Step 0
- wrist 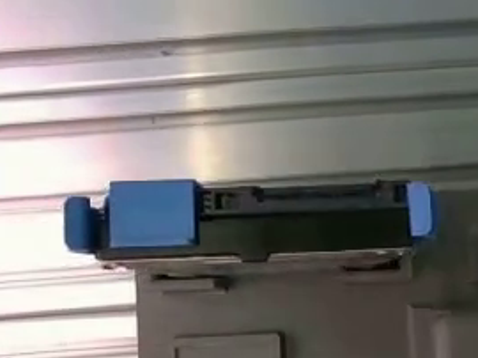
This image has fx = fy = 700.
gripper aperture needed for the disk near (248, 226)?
2.3 cm
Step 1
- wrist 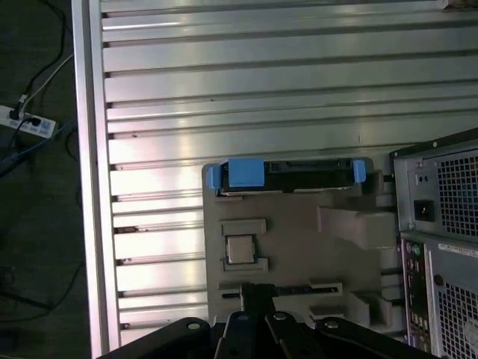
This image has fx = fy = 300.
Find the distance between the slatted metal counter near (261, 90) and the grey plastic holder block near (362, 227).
22.5 cm
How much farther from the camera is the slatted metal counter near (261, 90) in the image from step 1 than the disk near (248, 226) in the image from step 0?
16.0 cm
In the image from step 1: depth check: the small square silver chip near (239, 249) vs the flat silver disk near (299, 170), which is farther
the small square silver chip
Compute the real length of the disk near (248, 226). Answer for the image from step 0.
11.2 cm
